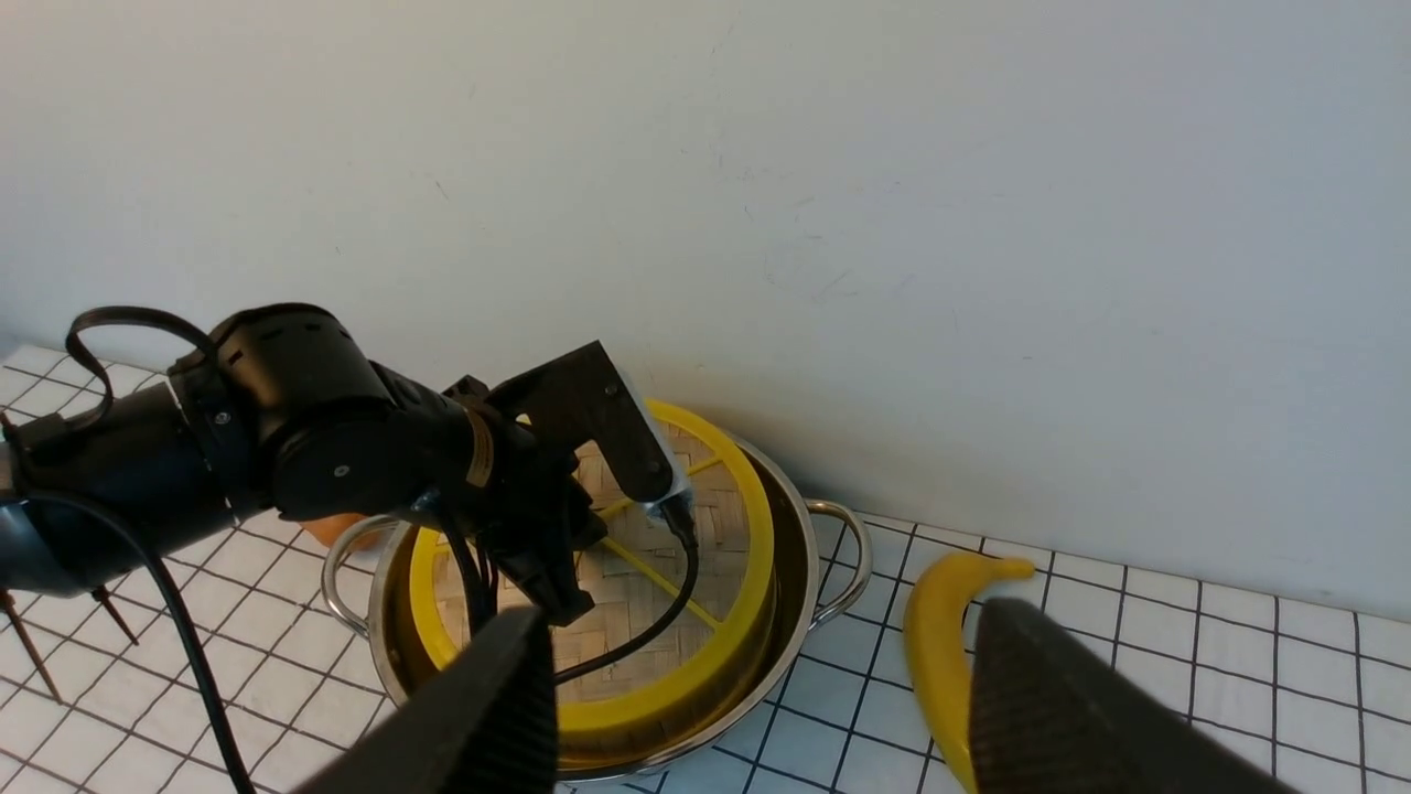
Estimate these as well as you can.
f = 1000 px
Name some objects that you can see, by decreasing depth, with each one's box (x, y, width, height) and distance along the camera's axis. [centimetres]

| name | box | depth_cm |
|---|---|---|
| yellow banana | [904, 551, 130, 243] | 60.9 |
| metal pot | [322, 439, 550, 344] | 58.4 |
| yellow woven basket | [408, 401, 368, 369] | 55.7 |

